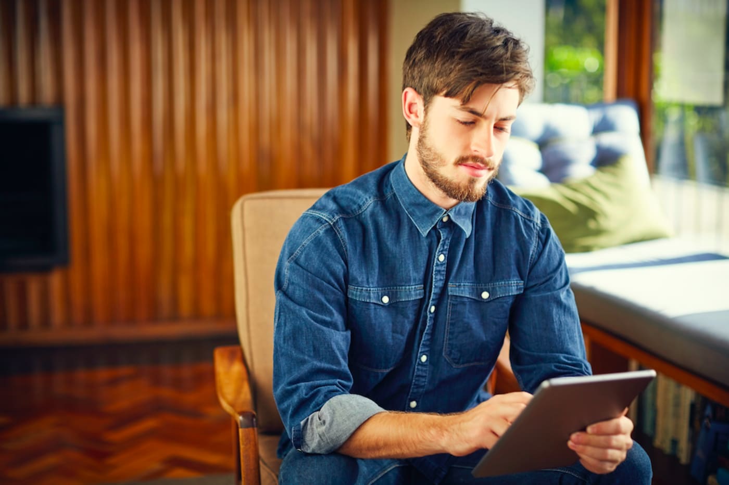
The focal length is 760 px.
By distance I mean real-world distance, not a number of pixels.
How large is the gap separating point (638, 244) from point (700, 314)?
83 centimetres

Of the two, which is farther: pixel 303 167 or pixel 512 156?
pixel 303 167

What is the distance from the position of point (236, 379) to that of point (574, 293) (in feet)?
4.10

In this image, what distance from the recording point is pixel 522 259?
4.73 ft

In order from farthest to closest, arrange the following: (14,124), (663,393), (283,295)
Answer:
1. (14,124)
2. (663,393)
3. (283,295)

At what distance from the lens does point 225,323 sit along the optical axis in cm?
404

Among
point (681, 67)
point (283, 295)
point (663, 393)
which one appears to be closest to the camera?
point (283, 295)

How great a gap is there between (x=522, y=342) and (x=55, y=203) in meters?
2.98

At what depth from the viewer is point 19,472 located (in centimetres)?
248

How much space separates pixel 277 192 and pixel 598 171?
142 cm

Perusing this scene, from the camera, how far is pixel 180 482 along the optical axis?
245 centimetres

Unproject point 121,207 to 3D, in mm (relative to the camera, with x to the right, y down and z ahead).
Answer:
(-1241, -179, 3867)

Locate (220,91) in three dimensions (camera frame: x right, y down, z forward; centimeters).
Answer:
(-74, -77, 389)

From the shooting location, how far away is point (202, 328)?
13.2ft

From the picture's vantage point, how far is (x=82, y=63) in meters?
3.73

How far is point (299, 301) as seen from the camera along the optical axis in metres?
1.29

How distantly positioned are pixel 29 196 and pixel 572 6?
323 cm

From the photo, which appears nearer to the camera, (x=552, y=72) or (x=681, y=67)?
(x=681, y=67)

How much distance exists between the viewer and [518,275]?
1441 mm

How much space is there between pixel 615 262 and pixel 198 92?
2.32 metres

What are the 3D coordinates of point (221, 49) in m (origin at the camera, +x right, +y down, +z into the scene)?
(-0.73, -0.98, 3.86)

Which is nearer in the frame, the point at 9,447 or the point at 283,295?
the point at 283,295

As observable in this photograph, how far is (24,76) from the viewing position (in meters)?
3.65
